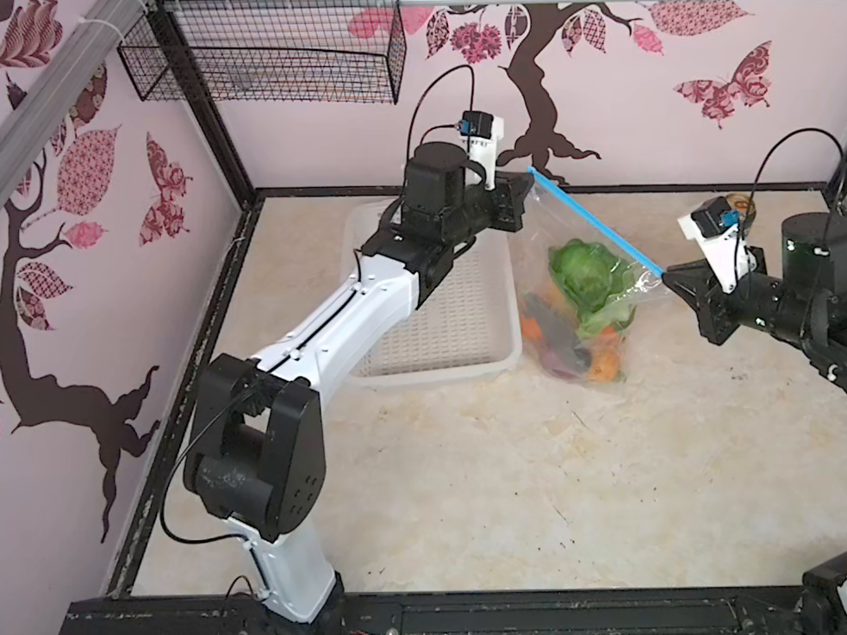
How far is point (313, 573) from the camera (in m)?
0.621
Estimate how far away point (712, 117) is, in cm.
117.5
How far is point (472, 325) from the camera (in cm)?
103.7
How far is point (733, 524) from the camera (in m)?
0.847
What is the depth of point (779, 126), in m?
1.188
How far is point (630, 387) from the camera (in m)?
0.968
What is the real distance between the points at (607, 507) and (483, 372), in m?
0.251
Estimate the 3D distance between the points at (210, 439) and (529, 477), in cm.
50.8
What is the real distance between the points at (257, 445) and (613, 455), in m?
0.555
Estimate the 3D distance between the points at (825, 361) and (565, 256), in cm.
36.9
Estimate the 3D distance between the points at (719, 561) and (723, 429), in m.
0.183
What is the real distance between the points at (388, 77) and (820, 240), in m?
0.592
